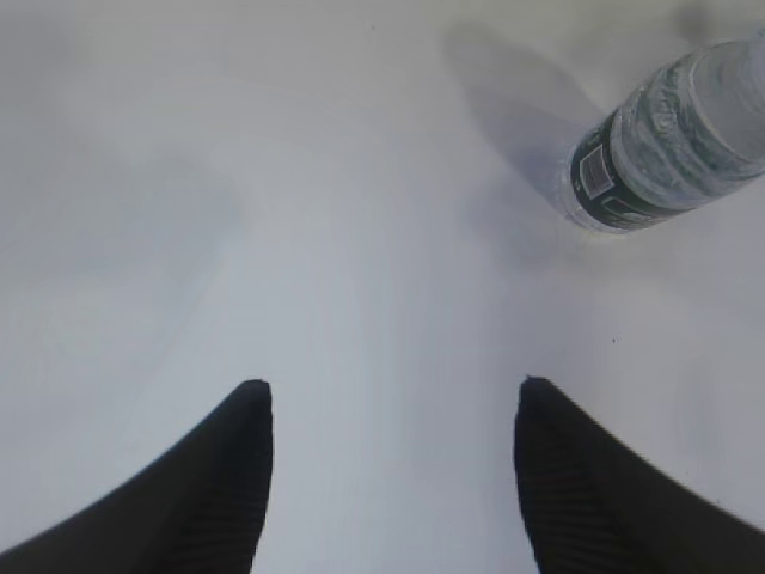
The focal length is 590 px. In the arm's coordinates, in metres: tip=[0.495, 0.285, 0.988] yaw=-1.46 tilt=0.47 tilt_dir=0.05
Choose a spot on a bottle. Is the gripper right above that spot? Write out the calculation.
Bottle: at (681, 144)
Spot straight below the gripper: (376, 363)
Offset right in the picture ≈ 0.113 m
Offset up in the picture ≈ 0.091 m
Picture right, in the arm's axes = (cos(yaw), sin(yaw)) = (cos(-1.46), sin(-1.46)) = (0.111, -0.994)
Picture up, in the arm's axes = (-sin(yaw), cos(yaw)) = (0.994, 0.111)
Move = offset right × picture right + offset up × picture up = 0.113 × (0.111, -0.994) + 0.091 × (0.994, 0.111) = (0.103, -0.102) m
New position = tip + move = (0.495, 0.285) + (0.103, -0.102) = (0.598, 0.183) m
Distance to move = √(0.103² + (-0.102)²) = 0.145 m
Lined up (within 0.02 m)? 0.145 ≥ 0.02, so no
